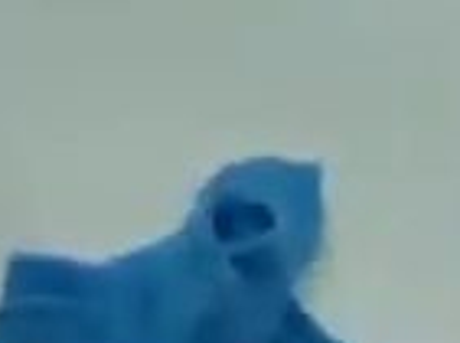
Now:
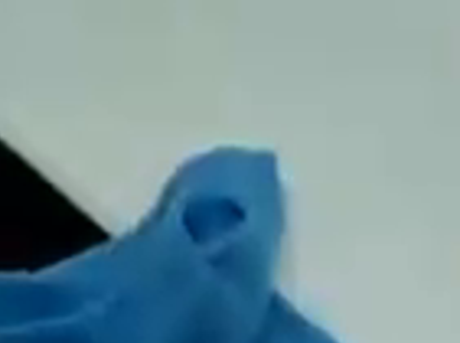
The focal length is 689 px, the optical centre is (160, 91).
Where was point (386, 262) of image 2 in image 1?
out of view
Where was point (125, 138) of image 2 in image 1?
out of view
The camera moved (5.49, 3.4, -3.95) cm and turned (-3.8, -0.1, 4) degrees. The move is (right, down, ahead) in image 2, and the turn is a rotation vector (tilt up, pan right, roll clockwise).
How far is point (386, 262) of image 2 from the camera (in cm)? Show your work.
Match in image 1: out of view, so can't triangulate
Depth ≈ 13.9 cm
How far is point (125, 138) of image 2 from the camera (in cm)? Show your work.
Match in image 1: out of view, so can't triangulate
Depth ≈ 17.3 cm
